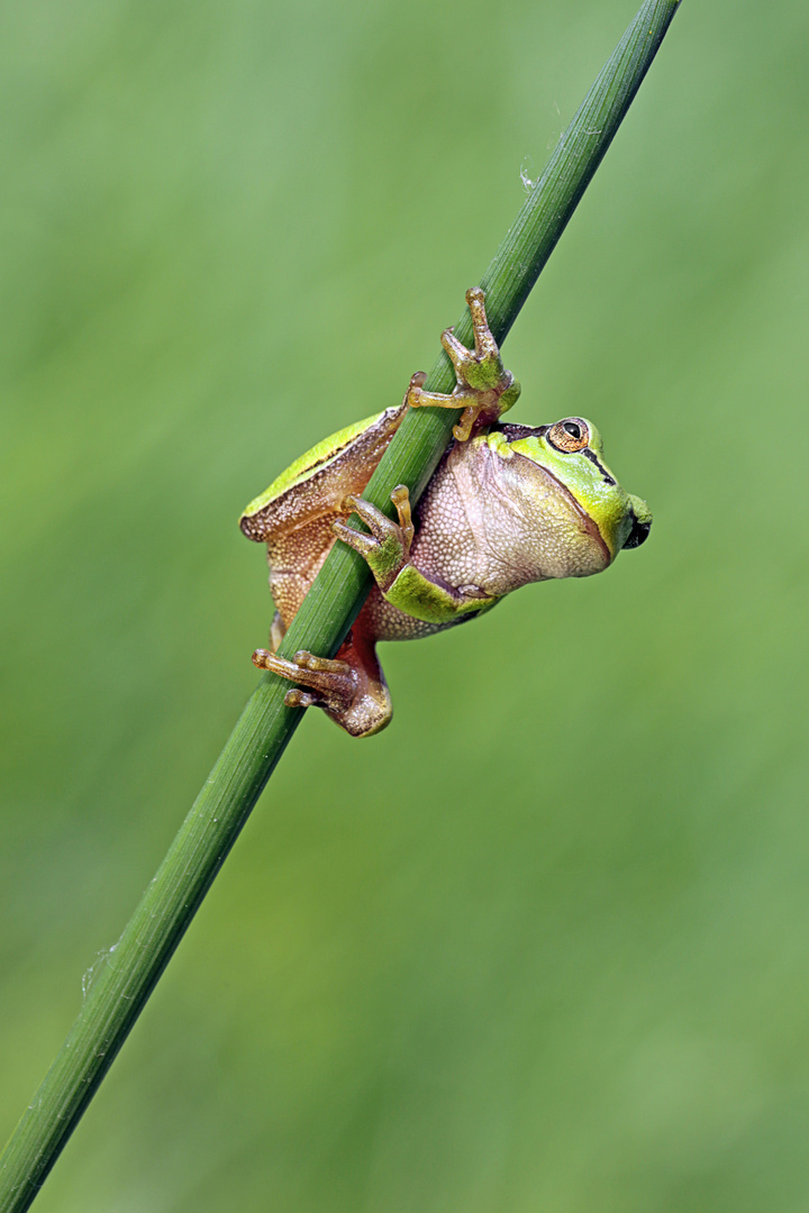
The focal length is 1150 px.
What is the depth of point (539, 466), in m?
0.10
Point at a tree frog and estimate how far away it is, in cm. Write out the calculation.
Pixel: (447, 531)
Endpoints: (255, 651), (593, 426)
Apparent size = √((593 - 255)² + (651 - 426)²) = 406 px
True size ≈ 3.9 cm
Distance = focal length · true size / apparent size = 1150 · 3.9 / 406 = 11.0 cm
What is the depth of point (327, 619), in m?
0.10
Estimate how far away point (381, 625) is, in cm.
11.8
